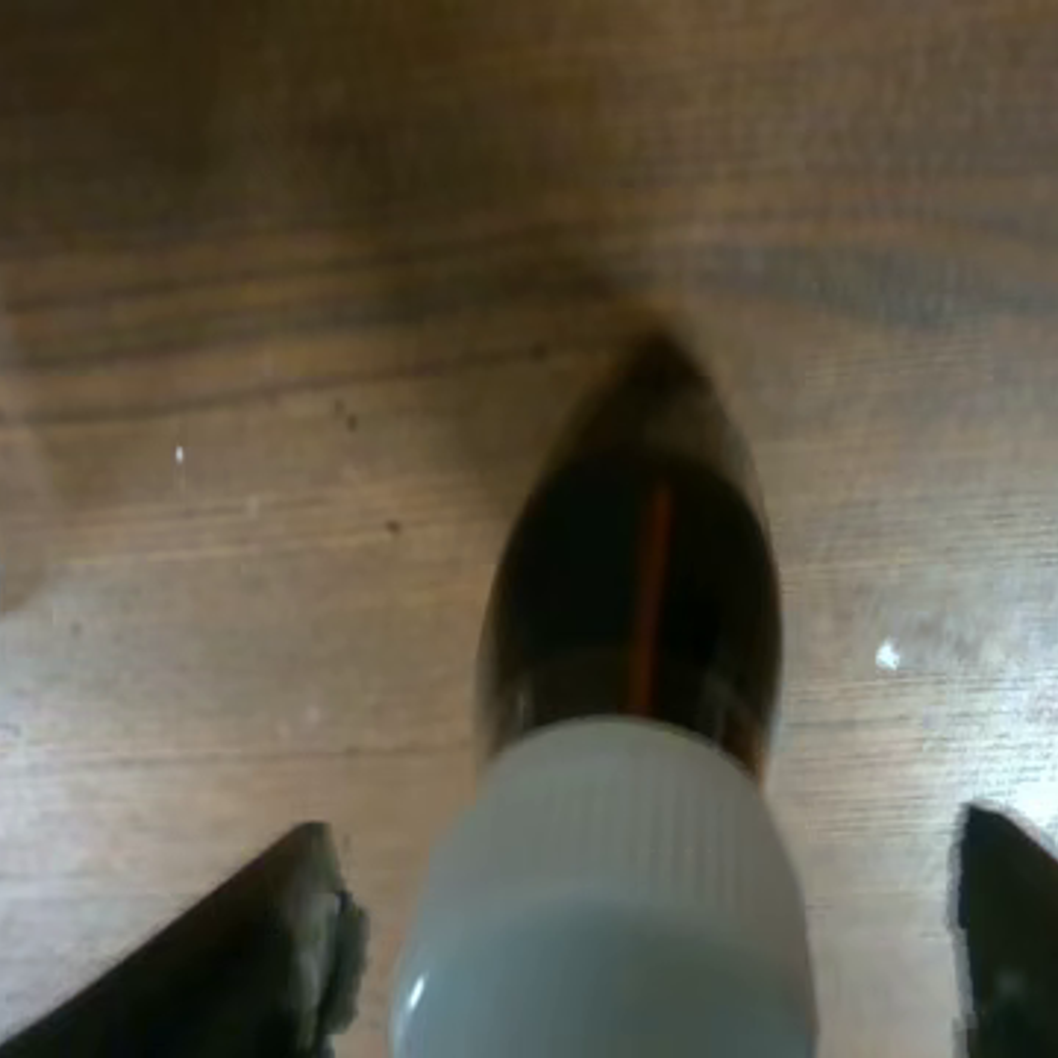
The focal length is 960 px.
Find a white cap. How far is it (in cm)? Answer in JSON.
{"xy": [606, 938], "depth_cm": 6.0}
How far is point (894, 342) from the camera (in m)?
0.154
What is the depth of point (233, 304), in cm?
15.9
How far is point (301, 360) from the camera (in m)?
0.162
